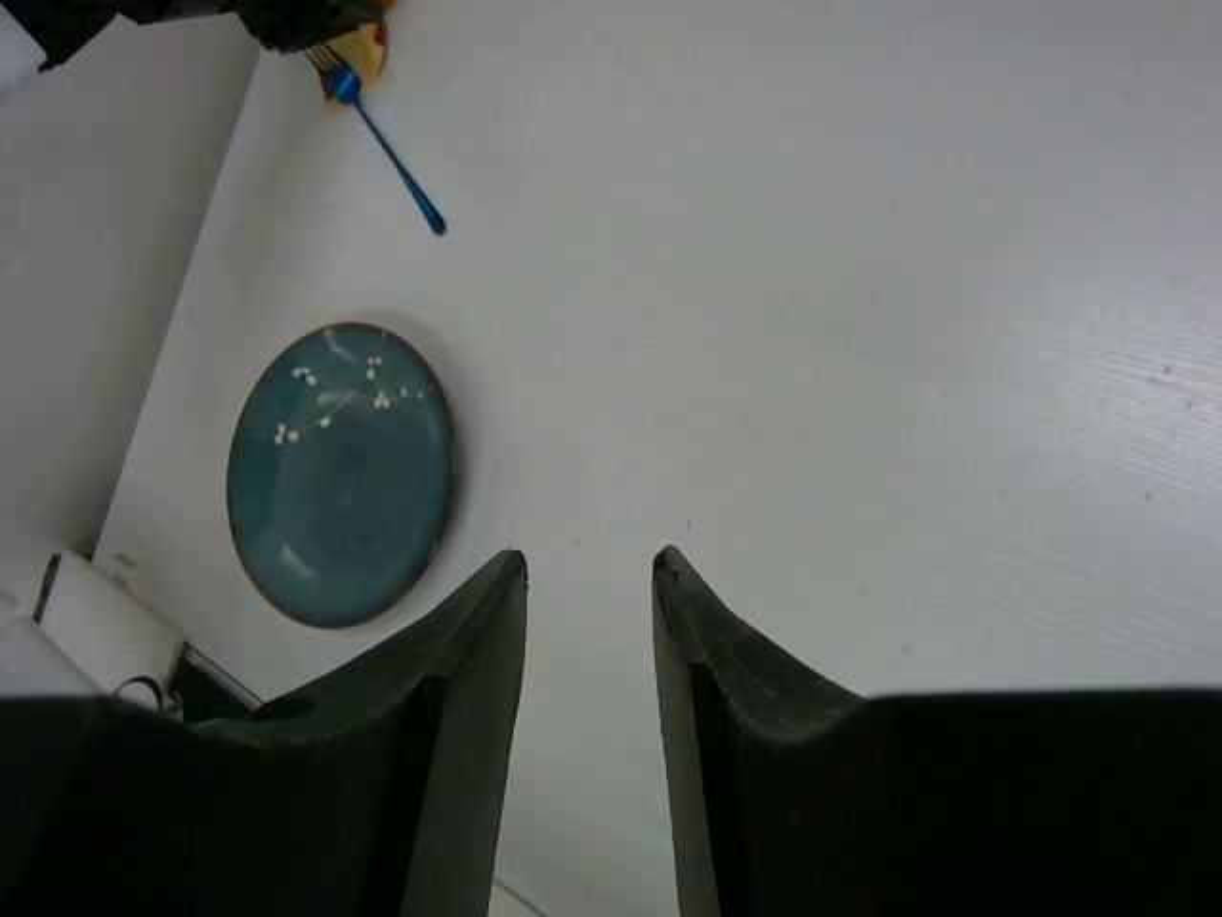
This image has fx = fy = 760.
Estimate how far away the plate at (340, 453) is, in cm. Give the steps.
Real span: about 21.4 cm
Opposite edges: (340, 323), (340, 625)
Span in the image = 625 - 323 = 302 px
Depth = focal length * real span / span in the image = 760 * 21.4 / 302 = 53.9 cm
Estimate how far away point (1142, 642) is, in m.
0.334
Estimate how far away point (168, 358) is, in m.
0.658
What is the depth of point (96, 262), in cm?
62.8
